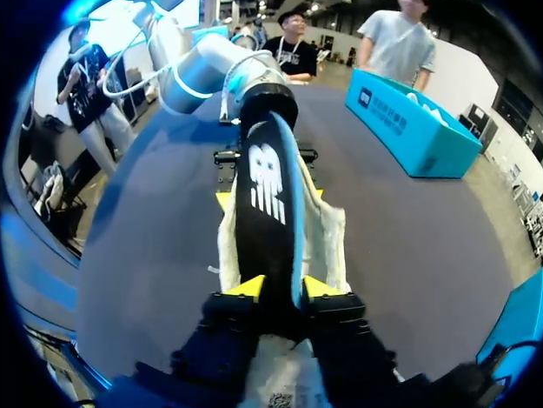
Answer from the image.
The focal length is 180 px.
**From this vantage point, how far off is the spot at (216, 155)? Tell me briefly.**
I'd estimate 0.220 meters.

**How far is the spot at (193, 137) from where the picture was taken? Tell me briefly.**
Estimated at 0.360 meters.

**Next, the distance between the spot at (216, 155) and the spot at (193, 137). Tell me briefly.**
0.195 meters or so.

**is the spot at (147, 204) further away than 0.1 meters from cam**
Yes.

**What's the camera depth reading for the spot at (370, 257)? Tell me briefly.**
Looks like 0.200 meters.

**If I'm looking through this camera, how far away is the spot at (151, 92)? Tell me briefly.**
2.553 meters or so.

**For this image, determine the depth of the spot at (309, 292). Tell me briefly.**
I'd say 0.087 meters.

